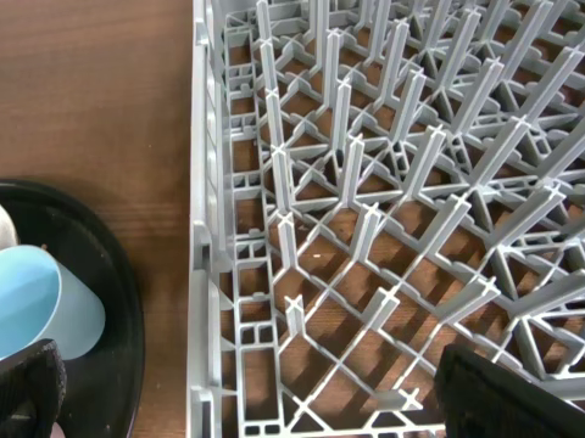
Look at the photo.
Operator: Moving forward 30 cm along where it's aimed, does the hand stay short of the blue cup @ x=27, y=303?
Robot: nope
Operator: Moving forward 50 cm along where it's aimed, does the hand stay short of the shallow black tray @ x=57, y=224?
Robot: nope
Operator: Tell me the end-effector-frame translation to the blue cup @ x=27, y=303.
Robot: left 173 mm, down 117 mm, forward 178 mm
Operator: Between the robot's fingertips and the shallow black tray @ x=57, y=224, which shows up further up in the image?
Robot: the shallow black tray @ x=57, y=224
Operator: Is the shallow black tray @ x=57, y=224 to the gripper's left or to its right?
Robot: left
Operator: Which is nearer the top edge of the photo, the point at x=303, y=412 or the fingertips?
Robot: the fingertips
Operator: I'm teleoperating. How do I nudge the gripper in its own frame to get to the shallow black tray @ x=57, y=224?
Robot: left 185 mm, down 93 mm, forward 270 mm
